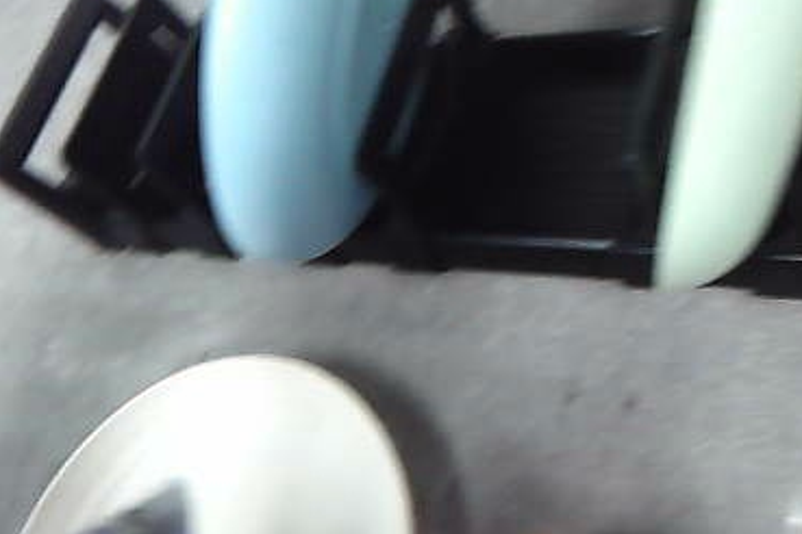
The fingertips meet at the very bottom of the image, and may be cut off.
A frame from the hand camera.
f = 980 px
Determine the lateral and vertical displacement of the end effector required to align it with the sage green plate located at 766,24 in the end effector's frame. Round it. right 6 cm, up 6 cm
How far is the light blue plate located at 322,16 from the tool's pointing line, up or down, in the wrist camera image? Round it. up 5 cm
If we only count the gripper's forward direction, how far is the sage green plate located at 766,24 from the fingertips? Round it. 10 cm
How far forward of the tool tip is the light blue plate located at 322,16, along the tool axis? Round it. 20 cm
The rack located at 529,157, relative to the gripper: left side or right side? right
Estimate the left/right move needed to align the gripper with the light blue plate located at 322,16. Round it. left 5 cm
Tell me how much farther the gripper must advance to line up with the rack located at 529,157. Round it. 31 cm
